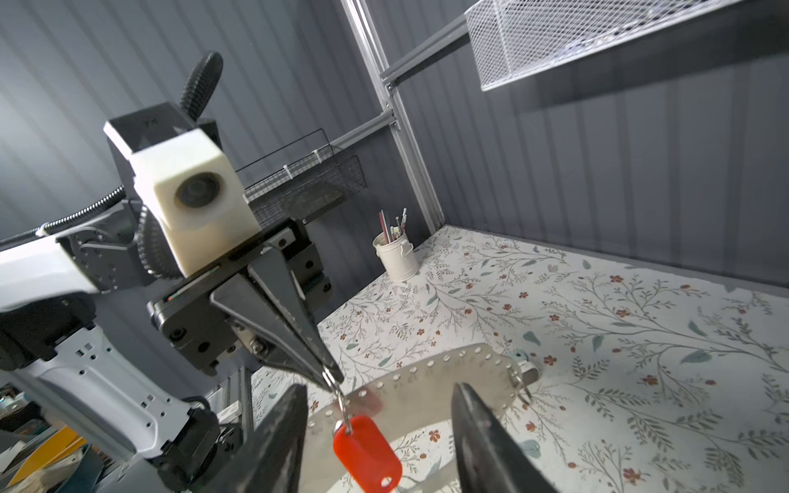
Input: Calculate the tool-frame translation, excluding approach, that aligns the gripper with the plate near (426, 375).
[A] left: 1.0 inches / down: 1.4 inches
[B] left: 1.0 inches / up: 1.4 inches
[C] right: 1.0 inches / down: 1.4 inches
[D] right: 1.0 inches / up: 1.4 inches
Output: C
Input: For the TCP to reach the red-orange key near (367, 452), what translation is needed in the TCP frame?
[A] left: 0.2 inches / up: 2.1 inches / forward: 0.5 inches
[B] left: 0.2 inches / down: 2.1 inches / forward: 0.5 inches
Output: B
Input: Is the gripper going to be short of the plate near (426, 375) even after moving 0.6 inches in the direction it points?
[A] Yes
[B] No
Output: A
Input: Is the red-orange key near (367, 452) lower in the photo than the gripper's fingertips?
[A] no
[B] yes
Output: B
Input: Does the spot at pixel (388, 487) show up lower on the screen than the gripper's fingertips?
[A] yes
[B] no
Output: A
